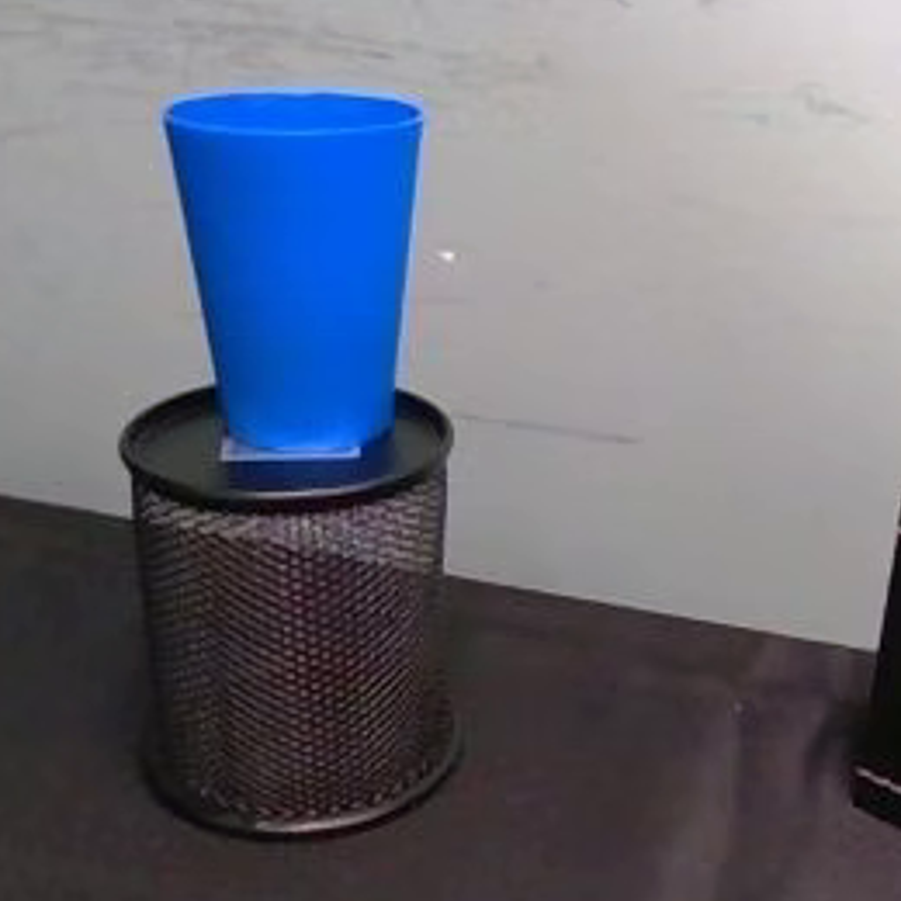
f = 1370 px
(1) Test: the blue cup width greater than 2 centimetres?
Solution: yes
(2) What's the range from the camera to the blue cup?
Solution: about 30.9 centimetres
